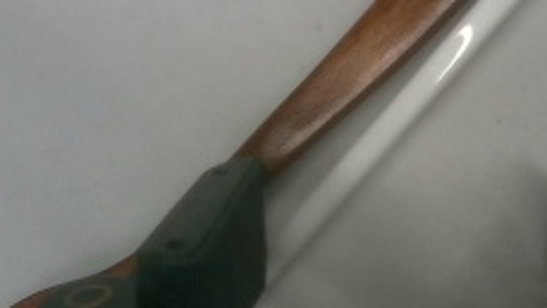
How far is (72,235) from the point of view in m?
0.127

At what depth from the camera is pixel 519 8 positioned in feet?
0.347

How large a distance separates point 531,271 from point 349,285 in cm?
3.9

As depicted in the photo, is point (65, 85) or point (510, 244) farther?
point (65, 85)

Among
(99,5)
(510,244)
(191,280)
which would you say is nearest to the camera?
(191,280)

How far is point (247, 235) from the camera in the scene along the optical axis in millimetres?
85

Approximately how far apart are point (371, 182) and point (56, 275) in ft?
0.245

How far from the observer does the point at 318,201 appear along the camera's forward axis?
0.371ft

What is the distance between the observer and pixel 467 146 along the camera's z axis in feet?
0.350

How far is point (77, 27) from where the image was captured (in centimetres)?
13.0

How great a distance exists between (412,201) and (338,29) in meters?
0.042

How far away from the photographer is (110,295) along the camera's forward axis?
0.067 metres

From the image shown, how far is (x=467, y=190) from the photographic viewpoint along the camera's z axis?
10.6 cm

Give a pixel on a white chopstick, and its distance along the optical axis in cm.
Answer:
(478, 19), 10.7 cm

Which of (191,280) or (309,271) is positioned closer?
(191,280)

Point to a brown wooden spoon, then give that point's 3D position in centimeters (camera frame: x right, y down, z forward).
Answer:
(383,25), at (2.3, -2.7, 10.8)

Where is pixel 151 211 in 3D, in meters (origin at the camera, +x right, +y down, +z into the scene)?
(-0.027, 0.013, 0.122)

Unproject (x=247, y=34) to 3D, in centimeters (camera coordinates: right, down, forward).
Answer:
(-0.5, -2.7, 12.0)

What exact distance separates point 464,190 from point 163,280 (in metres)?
0.068
